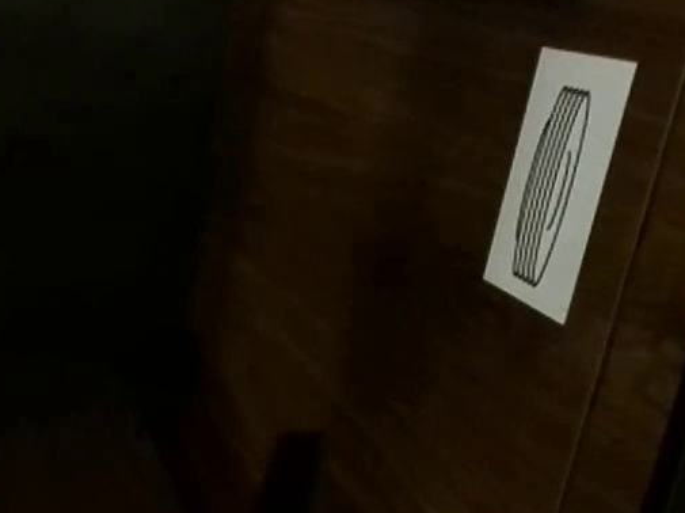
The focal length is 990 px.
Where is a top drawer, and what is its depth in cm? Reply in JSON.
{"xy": [369, 346], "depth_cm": 51.1}
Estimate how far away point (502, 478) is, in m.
0.389
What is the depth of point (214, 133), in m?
0.832
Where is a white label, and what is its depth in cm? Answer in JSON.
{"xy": [579, 88], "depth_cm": 36.5}
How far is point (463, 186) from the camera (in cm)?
43.7
